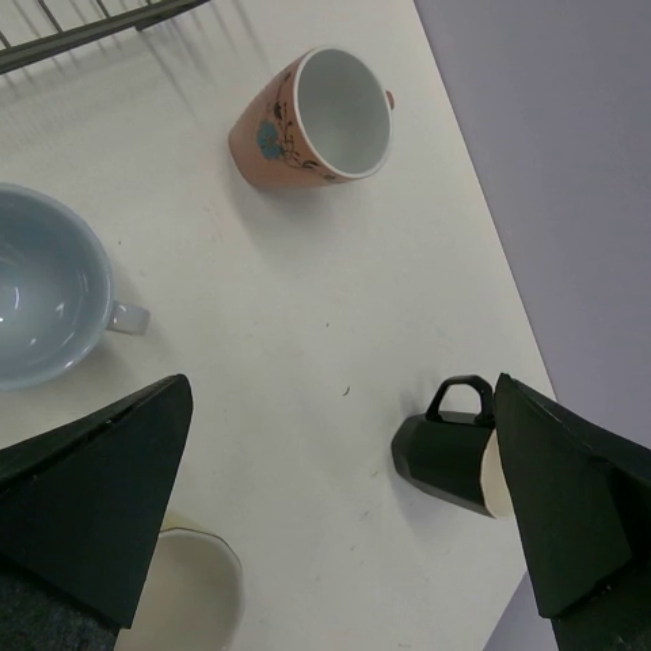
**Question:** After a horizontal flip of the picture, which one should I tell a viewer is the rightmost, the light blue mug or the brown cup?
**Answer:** The light blue mug

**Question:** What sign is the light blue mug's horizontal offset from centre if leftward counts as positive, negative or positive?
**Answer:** Positive

